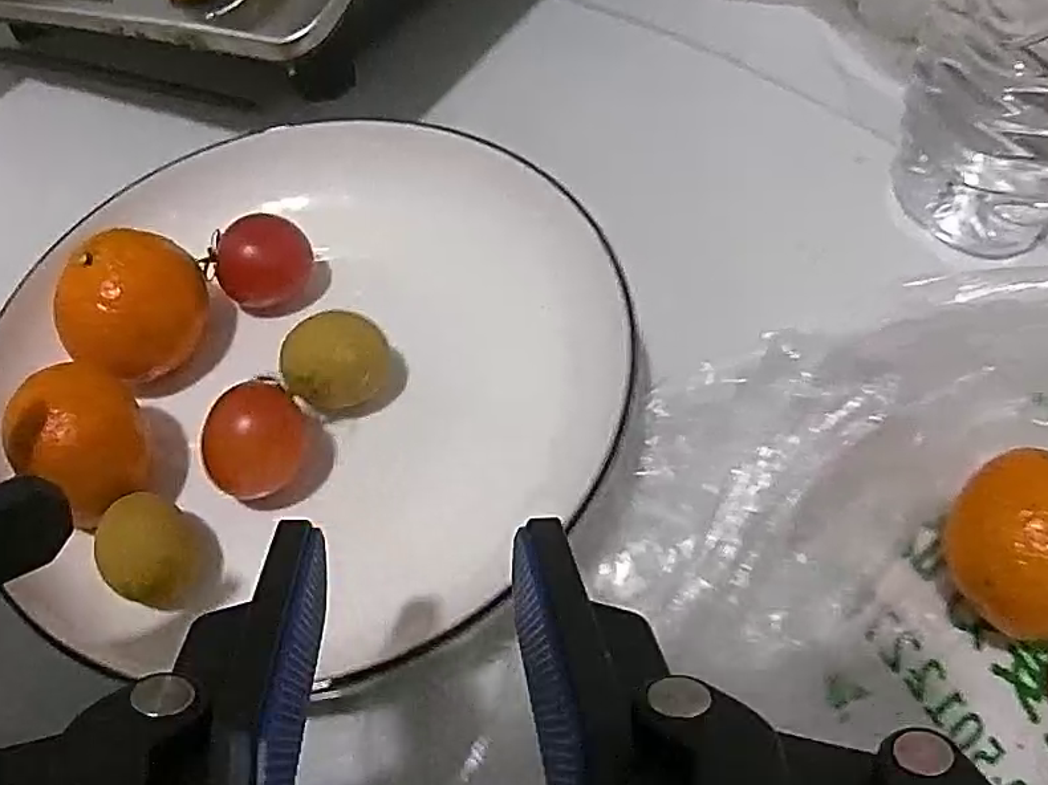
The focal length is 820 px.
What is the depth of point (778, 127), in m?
0.27
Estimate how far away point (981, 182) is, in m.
0.21
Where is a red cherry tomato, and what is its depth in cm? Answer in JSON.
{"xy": [263, 253], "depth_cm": 22.4}
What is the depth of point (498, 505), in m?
0.18
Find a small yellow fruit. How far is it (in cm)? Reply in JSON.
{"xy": [145, 540], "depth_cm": 17.1}
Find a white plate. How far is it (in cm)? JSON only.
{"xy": [498, 295], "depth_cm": 22.1}
